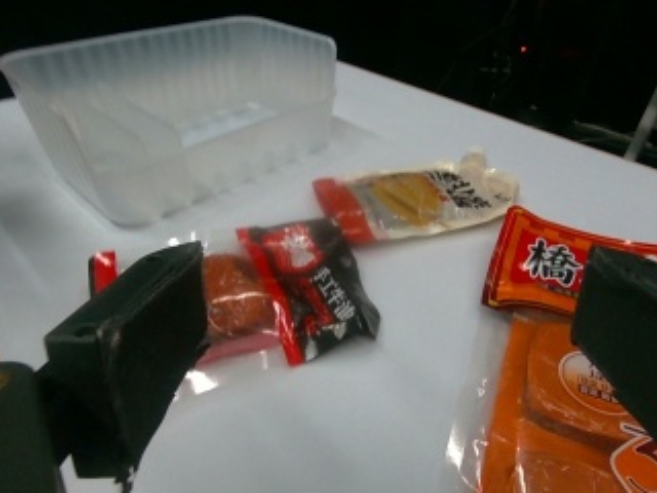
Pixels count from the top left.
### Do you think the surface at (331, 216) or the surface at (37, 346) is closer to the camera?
The surface at (37, 346).

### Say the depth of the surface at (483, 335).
25.2 centimetres.

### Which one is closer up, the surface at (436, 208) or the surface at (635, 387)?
The surface at (635, 387).

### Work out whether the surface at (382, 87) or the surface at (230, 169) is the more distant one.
The surface at (382, 87).

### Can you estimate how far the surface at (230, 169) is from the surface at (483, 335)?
22.8 centimetres.

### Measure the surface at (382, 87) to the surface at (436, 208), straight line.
30.4 centimetres.

